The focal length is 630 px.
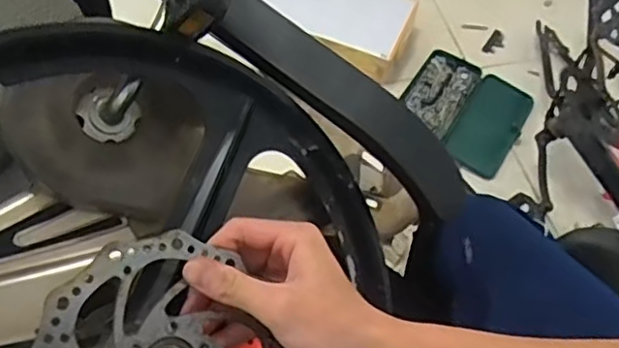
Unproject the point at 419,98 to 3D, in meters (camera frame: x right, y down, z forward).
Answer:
(0.231, -0.158, 1.319)

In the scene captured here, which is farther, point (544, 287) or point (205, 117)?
point (544, 287)

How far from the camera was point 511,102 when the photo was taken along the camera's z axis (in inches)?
52.84

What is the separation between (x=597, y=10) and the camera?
3.941 feet

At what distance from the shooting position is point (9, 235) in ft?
1.446

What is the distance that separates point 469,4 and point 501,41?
23.3 cm

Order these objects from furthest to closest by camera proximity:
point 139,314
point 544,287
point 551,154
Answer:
1. point 551,154
2. point 544,287
3. point 139,314

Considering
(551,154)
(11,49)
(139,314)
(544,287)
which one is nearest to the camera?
(11,49)

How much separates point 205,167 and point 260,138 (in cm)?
5.6

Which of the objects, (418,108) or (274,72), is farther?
(418,108)

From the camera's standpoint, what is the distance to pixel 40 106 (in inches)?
16.77

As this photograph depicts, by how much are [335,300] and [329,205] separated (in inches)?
5.34

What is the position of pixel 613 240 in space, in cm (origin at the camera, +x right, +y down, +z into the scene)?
(52.1, 11.5, 108.2)

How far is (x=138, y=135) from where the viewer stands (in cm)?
47.2

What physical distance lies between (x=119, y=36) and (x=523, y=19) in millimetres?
1461

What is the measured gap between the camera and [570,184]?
1243 millimetres

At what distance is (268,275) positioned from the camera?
0.404 meters

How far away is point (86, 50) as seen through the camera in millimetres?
384

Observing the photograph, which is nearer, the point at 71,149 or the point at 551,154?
the point at 71,149

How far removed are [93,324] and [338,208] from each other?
0.666 feet

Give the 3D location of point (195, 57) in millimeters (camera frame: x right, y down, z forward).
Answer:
(-78, -79, 428)

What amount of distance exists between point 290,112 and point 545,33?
115.1 cm

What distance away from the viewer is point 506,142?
4.237 ft
